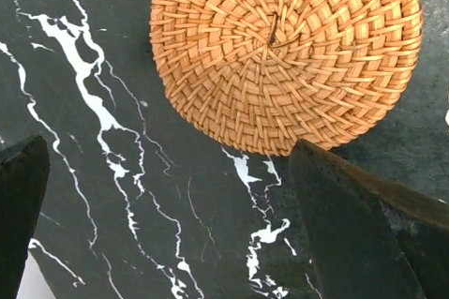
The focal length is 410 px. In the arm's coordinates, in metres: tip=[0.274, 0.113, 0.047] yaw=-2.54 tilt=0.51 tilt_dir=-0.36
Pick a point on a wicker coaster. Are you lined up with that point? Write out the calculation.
Wicker coaster: at (288, 11)
Going straight down, the gripper lands at: (186, 111)
Error right in the image ≈ 0.035 m
Error up in the image ≈ 0.046 m
Image right, in the arm's axes = (cos(yaw), sin(yaw)) = (cos(-2.54), sin(-2.54)) = (-0.824, -0.566)
Image up, in the arm's axes = (-sin(yaw), cos(yaw)) = (0.566, -0.824)
Move = error right × image right + error up × image up = 0.035 × (-0.824, -0.566) + 0.046 × (0.566, -0.824) = (-0.003, -0.058) m
New position = tip + move = (0.274, 0.113) + (-0.003, -0.058) = (0.271, 0.055) m
Distance to move = √((-0.003)² + (-0.058)²) = 0.058 m
Lined up (within 0.02 m)? 0.058 ≥ 0.02, so no
